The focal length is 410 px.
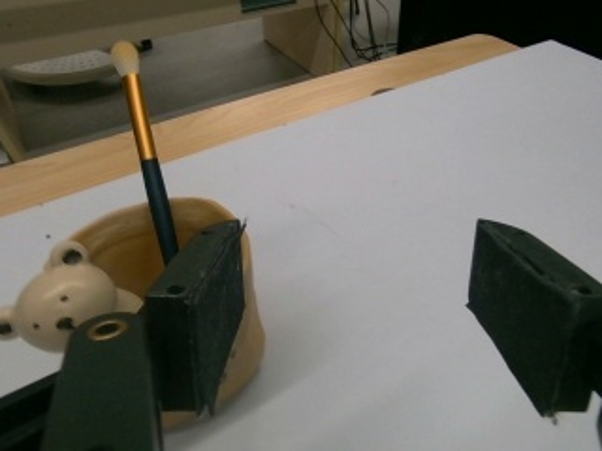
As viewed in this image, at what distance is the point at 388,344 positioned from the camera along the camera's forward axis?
8.51 inches

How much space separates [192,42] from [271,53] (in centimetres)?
40.3

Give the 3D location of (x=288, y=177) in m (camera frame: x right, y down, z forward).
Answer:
(-0.009, -0.037, 0.315)

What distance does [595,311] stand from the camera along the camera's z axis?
0.066 metres

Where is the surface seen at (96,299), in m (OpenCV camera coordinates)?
(-0.060, 0.022, 0.123)

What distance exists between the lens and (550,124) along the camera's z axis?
368 millimetres

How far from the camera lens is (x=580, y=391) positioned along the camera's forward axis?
7.0 cm

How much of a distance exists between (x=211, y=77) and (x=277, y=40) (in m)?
0.429

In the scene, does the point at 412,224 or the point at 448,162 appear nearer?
the point at 412,224

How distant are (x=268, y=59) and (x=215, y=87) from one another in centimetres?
34.0

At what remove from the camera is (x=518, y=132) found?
1.181 feet

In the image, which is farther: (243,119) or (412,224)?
(243,119)

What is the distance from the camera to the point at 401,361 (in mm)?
209

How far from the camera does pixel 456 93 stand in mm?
412

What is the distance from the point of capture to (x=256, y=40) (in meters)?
2.009

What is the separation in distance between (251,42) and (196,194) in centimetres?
191.3

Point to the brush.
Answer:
(147,141)

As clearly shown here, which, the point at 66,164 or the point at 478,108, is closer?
the point at 66,164

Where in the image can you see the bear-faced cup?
[117, 282]
